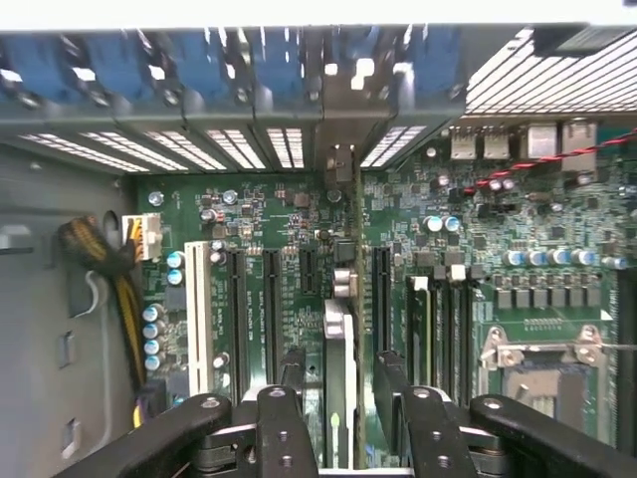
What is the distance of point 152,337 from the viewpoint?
21.7 centimetres

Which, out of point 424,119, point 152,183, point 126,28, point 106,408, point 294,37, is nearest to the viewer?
point 126,28

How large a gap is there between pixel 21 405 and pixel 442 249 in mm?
206

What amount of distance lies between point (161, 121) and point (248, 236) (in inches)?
4.38

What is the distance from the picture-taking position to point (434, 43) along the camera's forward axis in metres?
0.098

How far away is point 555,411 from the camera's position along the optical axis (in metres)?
0.229

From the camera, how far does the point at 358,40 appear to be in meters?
0.104

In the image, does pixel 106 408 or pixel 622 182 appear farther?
pixel 622 182

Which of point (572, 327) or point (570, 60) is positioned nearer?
point (570, 60)

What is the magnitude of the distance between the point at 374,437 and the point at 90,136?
20.9 centimetres

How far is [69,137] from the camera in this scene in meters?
0.131

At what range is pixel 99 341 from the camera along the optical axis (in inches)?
7.49

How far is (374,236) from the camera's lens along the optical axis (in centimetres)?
22.4

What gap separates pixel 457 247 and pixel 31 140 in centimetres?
20.4

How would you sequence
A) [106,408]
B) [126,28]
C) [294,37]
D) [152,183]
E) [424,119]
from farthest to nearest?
[152,183], [106,408], [424,119], [294,37], [126,28]

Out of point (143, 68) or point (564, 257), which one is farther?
point (564, 257)

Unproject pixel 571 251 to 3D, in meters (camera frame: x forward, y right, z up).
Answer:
(0.226, 0.148, -0.004)

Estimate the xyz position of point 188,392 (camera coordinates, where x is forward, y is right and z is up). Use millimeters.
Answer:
(220, -73, -84)

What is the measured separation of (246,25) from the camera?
0.242 ft

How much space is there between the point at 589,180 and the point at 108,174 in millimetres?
263

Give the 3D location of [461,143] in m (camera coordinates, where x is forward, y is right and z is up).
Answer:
(0.208, 0.077, 0.053)

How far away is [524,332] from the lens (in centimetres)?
22.7
